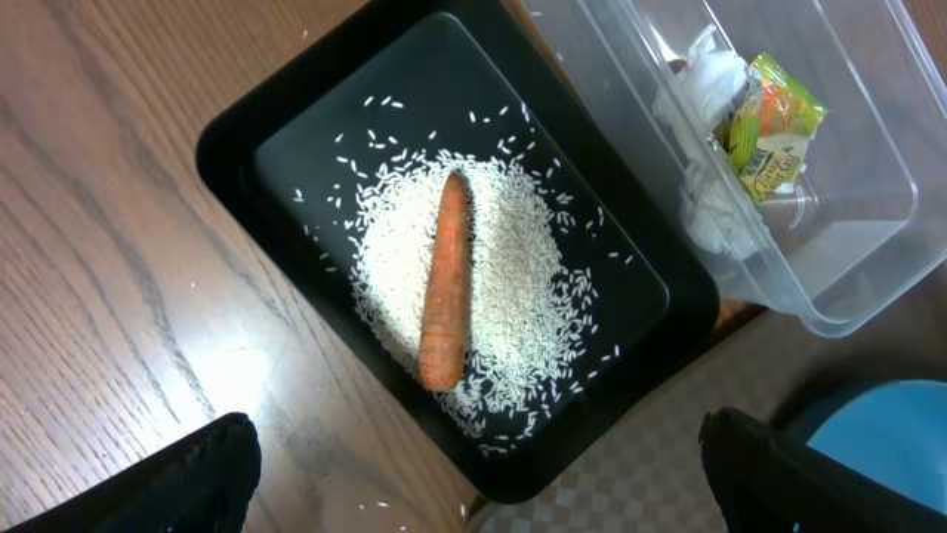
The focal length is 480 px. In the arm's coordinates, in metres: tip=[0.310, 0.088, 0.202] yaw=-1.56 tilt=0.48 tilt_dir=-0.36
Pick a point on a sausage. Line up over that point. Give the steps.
Sausage: at (446, 282)
Where the gripper would land: (413, 317)
Gap right in the image ≈ 0.017 m
Gap up in the image ≈ 0.023 m
Image right, in the arm's axes = (cos(yaw), sin(yaw)) = (cos(-1.56), sin(-1.56)) = (0.011, -1.000)
Image up, in the arm's axes = (-sin(yaw), cos(yaw)) = (1.000, 0.011)
Move = gap right * image right + gap up * image up = 0.017 * (0.011, -1.000) + 0.023 * (1.000, 0.011) = (0.023, -0.017) m
New position = tip + move = (0.310, 0.088) + (0.023, -0.017) = (0.333, 0.071) m
Distance to move = sqrt(0.023^2 + (-0.017)^2) = 0.029 m
Already lined up (within 0.02 m)? 0.029 >= 0.02, so no
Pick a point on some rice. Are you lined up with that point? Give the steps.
Rice: at (503, 282)
Where the gripper would land: (413, 317)
Gap right in the image ≈ 0.057 m
Gap up in the image ≈ 0.022 m
Image right, in the arm's axes = (cos(yaw), sin(yaw)) = (cos(-1.56), sin(-1.56)) = (0.011, -1.000)
Image up, in the arm's axes = (-sin(yaw), cos(yaw)) = (1.000, 0.011)
Move = gap right * image right + gap up * image up = 0.057 * (0.011, -1.000) + 0.022 * (1.000, 0.011) = (0.023, -0.057) m
New position = tip + move = (0.310, 0.088) + (0.023, -0.057) = (0.333, 0.031) m
Distance to move = sqrt(0.023^2 + (-0.057)^2) = 0.061 m
Lined up (within 0.02 m)? 0.061 >= 0.02, so no
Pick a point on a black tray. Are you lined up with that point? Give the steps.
Black tray: at (237, 133)
Where the gripper would land: (413, 317)
Gap right in the image ≈ -0.098 m
Gap up in the image ≈ 0.104 m
Image right, in the arm's axes = (cos(yaw), sin(yaw)) = (cos(-1.56), sin(-1.56)) = (0.011, -1.000)
Image up, in the arm's axes = (-sin(yaw), cos(yaw)) = (1.000, 0.011)
Move = gap right * image right + gap up * image up = -0.098 * (0.011, -1.000) + 0.104 * (1.000, 0.011) = (0.103, 0.099) m
New position = tip + move = (0.310, 0.088) + (0.103, 0.099) = (0.413, 0.187) m
Distance to move = sqrt(0.103^2 + 0.099^2) = 0.143 m
Lined up (within 0.02 m)? 0.143 >= 0.02, so no
